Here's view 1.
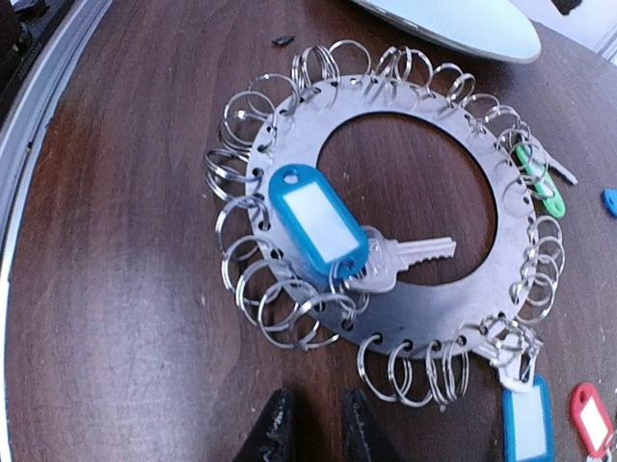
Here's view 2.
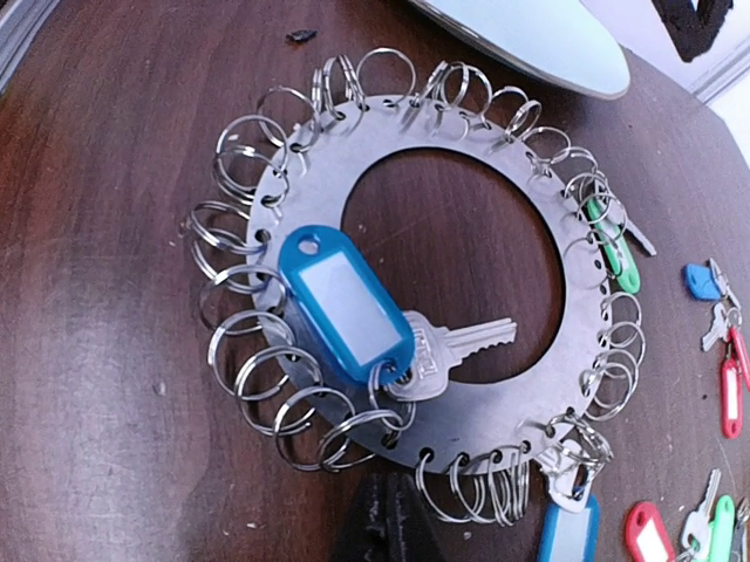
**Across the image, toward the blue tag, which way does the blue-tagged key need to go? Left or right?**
Right.

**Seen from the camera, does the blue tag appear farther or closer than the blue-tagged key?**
Farther.

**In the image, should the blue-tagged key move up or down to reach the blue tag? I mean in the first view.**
Down.

